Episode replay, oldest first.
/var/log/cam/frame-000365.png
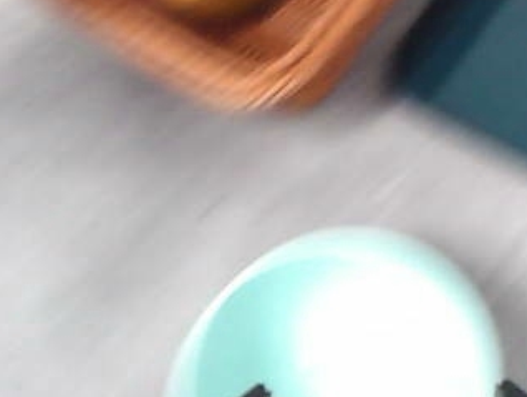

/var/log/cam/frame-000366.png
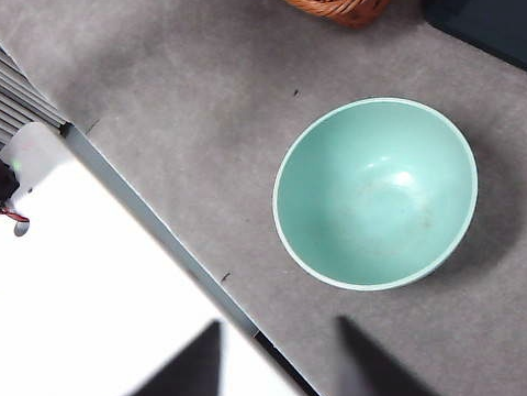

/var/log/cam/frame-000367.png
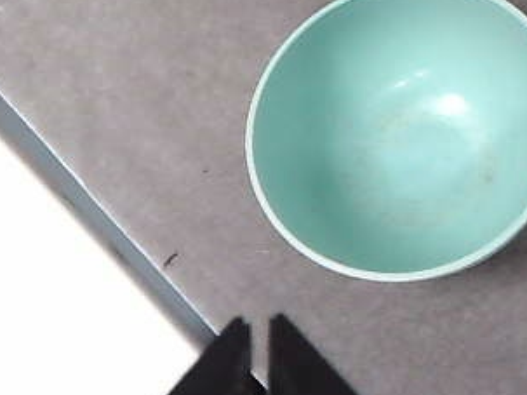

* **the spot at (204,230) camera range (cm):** 36.9
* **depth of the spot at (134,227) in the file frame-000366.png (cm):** 41.9
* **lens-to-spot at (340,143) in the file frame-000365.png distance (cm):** 37.2
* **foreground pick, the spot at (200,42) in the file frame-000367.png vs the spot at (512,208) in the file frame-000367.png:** spot at (512,208) in the file frame-000367.png
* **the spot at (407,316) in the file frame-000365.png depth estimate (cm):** 32.1
